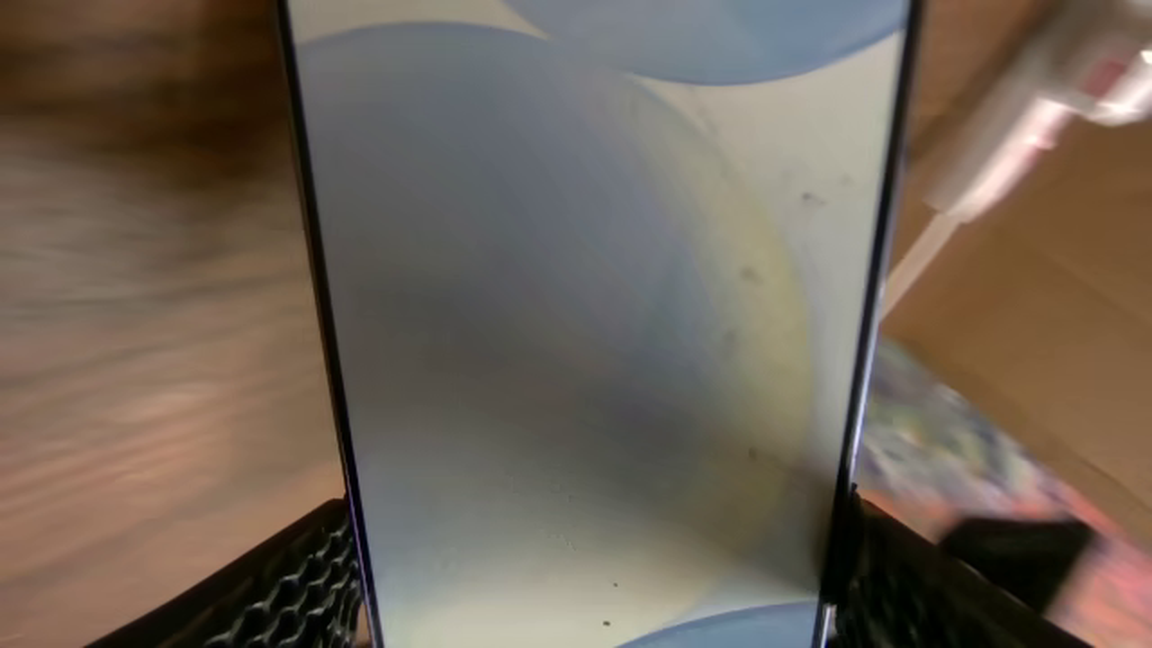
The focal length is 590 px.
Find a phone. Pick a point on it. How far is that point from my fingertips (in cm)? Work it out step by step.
Where the fingertips would meet: at (572, 532), depth ≈ 9.5 cm
Phone: at (594, 324), depth ≈ 7.8 cm
Forward = object depth − fingertip depth = 7.8 − 9.5 = -1.7 cm
Right of the fingertips ≈ 0.3 cm
Down from the fingertips ≈ -3.4 cm
Distance = √(forward² + right² + down²) = √((-1.7)² + 0.3² + (-3.4)²) = 3.8 cm
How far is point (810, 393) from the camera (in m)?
0.083
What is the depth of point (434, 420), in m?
0.083
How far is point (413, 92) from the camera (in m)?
0.066
